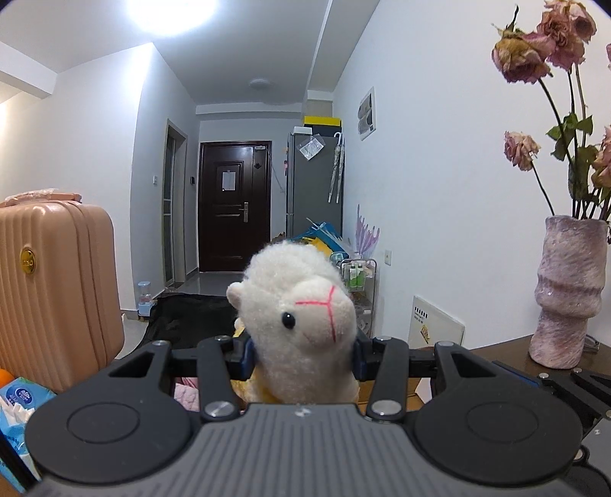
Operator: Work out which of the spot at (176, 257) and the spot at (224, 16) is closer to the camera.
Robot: The spot at (224, 16)
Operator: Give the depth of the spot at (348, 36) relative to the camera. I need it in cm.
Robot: Approximately 197 cm
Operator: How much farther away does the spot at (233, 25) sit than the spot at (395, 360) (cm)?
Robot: Approximately 184 cm
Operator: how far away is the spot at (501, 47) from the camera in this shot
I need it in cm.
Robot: Approximately 15 cm
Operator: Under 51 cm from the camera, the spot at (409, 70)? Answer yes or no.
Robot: No
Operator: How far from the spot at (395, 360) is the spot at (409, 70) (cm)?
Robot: Approximately 163 cm
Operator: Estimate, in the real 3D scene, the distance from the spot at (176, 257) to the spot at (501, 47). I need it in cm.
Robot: Approximately 392 cm
